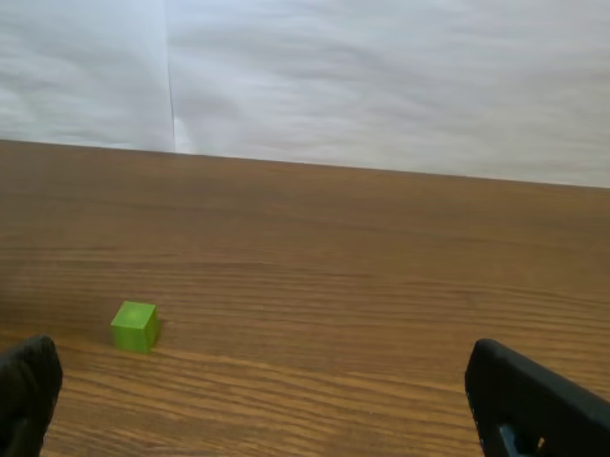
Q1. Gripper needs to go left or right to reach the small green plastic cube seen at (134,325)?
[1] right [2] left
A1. 2

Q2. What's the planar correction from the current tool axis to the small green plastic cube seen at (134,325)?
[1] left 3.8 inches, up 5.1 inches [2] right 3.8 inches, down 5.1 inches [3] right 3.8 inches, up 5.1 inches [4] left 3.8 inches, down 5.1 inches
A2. 4

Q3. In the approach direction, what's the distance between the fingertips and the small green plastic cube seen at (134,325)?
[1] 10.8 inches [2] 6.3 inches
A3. 2

